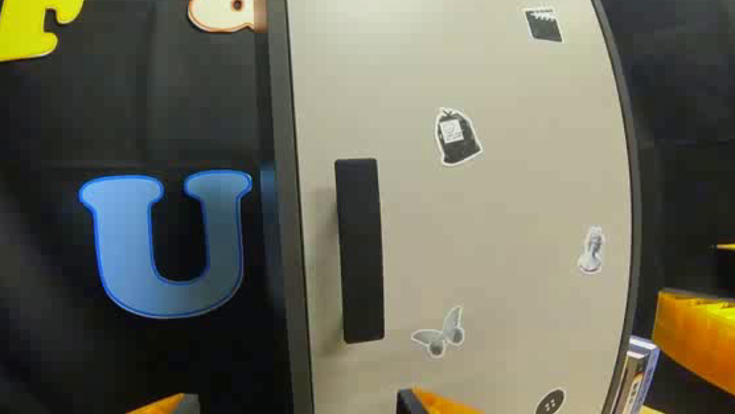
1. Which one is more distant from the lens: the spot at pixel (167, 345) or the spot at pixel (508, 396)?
The spot at pixel (167, 345)
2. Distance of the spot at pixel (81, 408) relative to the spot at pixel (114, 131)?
63.4 cm
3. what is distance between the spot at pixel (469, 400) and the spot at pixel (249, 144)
66.0 cm
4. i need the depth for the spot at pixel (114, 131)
66.3 cm
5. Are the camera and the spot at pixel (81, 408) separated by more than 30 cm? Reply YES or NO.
YES
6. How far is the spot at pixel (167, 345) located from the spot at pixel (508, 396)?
63.4 cm
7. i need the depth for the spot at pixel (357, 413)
33.0 cm
